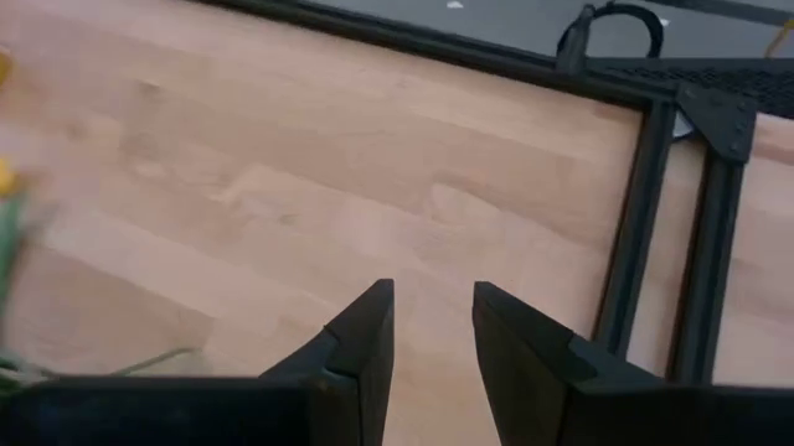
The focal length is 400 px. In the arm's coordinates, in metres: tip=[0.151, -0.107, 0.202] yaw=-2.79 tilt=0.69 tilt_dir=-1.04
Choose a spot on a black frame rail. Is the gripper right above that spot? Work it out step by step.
Black frame rail: pixel (721, 112)
Going straight down, the gripper lands at: (453, 336)
Offset right in the image ≈ 0.231 m
Offset up in the image ≈ 0.179 m
Image right, in the arm's axes = (cos(yaw), sin(yaw)) = (cos(-2.79), sin(-2.79)) = (-0.939, -0.344)
Image up, in the arm's axes = (-sin(yaw), cos(yaw)) = (0.344, -0.939)
Move = offset right × image right + offset up × image up = 0.231 × (-0.939, -0.344) + 0.179 × (0.344, -0.939) = (-0.155, -0.248) m
Target = tip + move = (0.151, -0.107) + (-0.155, -0.248) = (-0.004, -0.355) m
Distance to move = √((-0.155)² + (-0.248)²) = 0.292 m
Lined up (within 0.02 m)? 0.292 ≥ 0.02, so no
